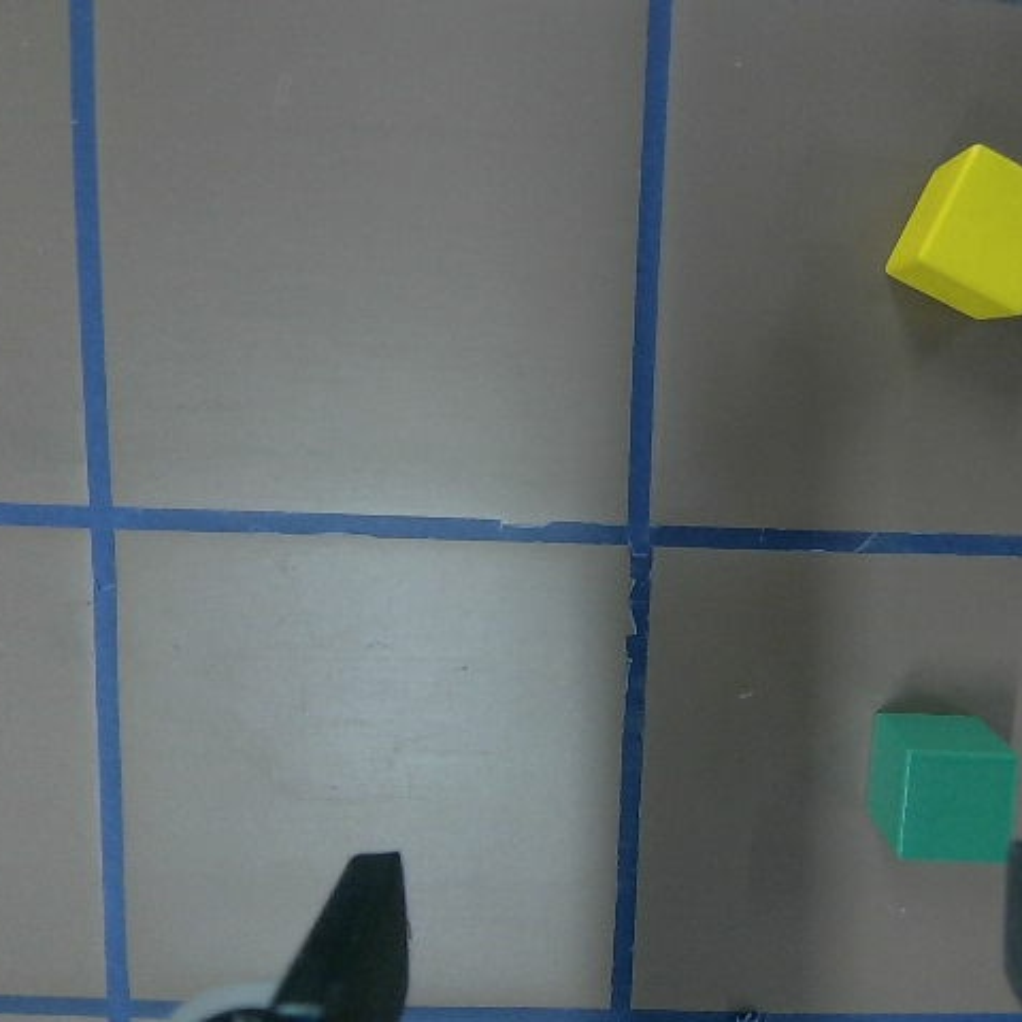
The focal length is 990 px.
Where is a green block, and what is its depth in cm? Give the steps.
Location: (944, 776)
Opposite edges: (869, 785), (1014, 790)
Size in pixels = √((1014 - 869)² + (790 - 785)²) = 145 px
Actual size ≈ 6.4 cm
Distance from the camera = focal length × actual size / size in pixels = 990 × 6.4 / 145 = 43.7 cm
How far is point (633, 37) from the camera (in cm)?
41.7
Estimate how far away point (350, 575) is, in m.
0.447
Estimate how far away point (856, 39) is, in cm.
42.0
